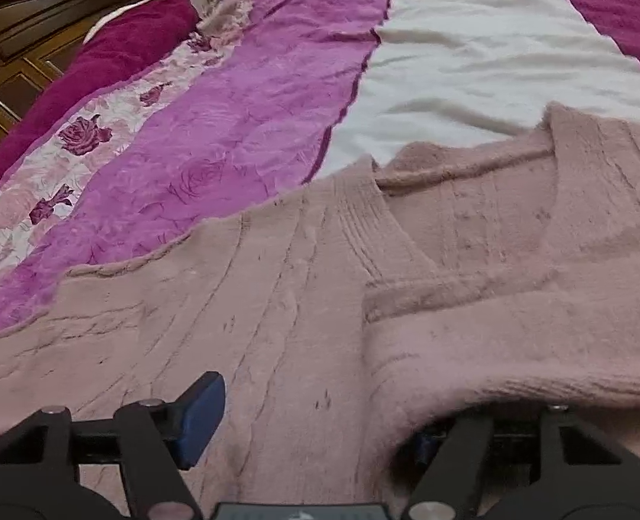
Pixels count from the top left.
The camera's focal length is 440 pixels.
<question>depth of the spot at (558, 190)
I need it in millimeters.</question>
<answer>about 219 millimeters</answer>
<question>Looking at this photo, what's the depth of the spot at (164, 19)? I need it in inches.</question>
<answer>about 44.5 inches</answer>
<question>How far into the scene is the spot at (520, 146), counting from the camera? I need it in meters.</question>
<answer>about 0.265 meters</answer>
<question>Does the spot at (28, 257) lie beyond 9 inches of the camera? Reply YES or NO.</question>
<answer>YES</answer>
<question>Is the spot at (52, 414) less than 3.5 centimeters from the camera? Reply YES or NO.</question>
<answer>NO</answer>
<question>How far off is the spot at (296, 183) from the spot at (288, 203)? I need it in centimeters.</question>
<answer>about 5.6 centimeters</answer>
